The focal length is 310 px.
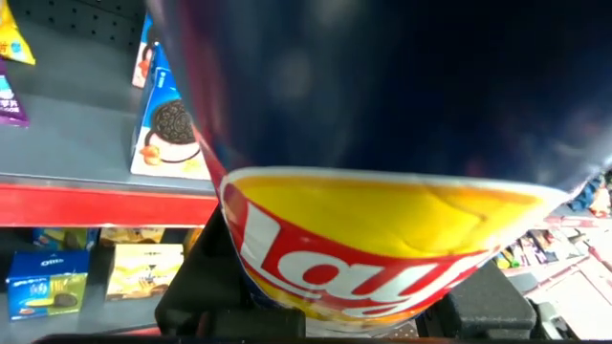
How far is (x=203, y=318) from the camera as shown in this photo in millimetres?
72

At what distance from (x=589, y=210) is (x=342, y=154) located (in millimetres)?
1507

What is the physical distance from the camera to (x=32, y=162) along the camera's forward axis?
0.290m

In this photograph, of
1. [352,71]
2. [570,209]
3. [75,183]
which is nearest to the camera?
[352,71]

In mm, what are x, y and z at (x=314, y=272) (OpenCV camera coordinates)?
(2, 20, 60)

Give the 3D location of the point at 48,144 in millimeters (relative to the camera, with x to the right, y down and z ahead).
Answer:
(-253, -25, 310)

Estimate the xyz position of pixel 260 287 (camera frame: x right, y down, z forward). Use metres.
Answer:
(-0.010, 0.027, 0.072)

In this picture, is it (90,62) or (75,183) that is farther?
(90,62)

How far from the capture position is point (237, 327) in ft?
0.230

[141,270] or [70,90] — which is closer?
[70,90]

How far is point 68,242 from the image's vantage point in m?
0.579

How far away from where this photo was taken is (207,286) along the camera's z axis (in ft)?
0.258

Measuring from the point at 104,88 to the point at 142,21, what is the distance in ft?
0.433

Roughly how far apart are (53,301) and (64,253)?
0.285 feet

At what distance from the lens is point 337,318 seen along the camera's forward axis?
0.244 ft

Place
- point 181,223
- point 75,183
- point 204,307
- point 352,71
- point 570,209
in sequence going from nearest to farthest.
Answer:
point 352,71
point 204,307
point 75,183
point 181,223
point 570,209

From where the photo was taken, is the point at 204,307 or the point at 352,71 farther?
the point at 204,307

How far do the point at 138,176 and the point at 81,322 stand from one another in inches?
15.85

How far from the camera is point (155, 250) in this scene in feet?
1.843

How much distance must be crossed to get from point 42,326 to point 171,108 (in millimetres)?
505

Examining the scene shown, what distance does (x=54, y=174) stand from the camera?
0.292 m

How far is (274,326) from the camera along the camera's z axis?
7.1cm

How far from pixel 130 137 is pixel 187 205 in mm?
107
